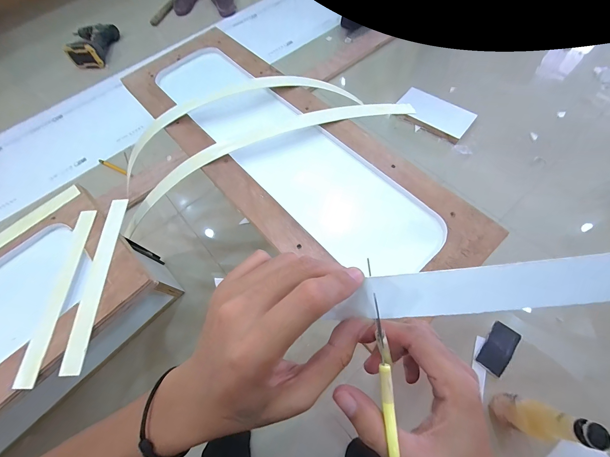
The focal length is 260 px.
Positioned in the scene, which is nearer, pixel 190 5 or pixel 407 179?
pixel 407 179

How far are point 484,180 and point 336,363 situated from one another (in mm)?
775

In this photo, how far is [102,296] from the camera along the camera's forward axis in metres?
0.36

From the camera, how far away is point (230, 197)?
0.41m

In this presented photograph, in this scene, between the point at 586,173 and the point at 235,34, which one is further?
the point at 235,34

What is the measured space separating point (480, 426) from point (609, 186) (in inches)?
34.61

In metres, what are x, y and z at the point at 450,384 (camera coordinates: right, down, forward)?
(0.091, 0.098, 0.164)

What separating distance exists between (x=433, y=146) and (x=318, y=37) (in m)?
0.65

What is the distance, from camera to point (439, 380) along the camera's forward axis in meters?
0.17

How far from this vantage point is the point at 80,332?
338 mm

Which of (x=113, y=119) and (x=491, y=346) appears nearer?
(x=491, y=346)

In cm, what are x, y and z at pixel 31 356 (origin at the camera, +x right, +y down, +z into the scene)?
(-33.8, 15.9, 32.5)

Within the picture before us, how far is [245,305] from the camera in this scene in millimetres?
138

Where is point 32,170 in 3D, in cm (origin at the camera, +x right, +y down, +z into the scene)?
(-100.5, -21.4, 96.8)

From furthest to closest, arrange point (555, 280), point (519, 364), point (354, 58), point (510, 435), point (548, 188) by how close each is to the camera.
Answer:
point (354, 58), point (548, 188), point (519, 364), point (510, 435), point (555, 280)

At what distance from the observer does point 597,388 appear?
53.6cm

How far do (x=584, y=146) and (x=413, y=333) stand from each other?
95.1cm

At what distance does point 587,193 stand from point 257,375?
0.94m

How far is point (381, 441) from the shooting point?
0.482 feet

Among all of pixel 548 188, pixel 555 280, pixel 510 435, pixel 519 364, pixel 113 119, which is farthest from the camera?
pixel 113 119

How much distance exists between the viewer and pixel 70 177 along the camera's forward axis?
831mm

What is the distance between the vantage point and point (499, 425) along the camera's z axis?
483 millimetres

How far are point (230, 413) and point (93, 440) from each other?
0.451ft
